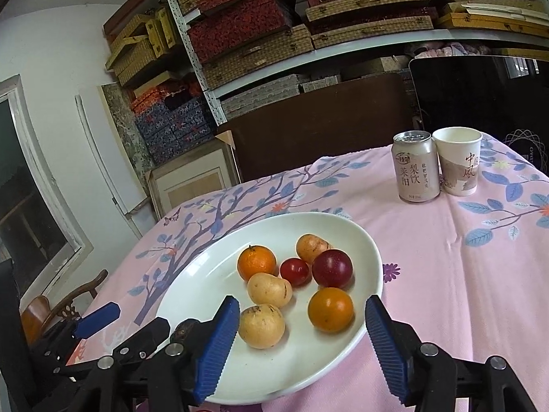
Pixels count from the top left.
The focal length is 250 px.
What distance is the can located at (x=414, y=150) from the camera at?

about 28.6 cm

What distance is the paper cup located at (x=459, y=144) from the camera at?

about 25.3 cm

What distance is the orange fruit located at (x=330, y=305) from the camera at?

about 19.2 cm

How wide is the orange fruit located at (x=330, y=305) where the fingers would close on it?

about 3.7 cm

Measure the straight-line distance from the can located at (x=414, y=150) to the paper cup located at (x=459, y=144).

about 6.1 cm

